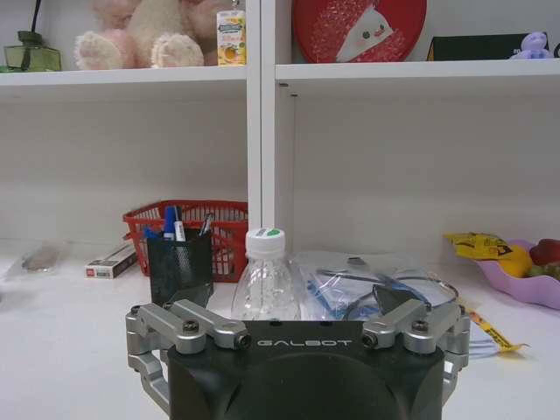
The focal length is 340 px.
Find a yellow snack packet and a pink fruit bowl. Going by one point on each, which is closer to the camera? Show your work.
Yellow snack packet: at (471, 245), depth ≈ 58.9 cm
Pink fruit bowl: at (541, 289), depth ≈ 49.7 cm
Compare the depths: 49.7 < 58.9
Closer to the camera: pink fruit bowl
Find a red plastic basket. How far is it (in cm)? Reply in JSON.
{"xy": [230, 227], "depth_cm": 55.9}
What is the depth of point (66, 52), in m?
0.725
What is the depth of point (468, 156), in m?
0.648
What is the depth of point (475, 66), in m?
0.406
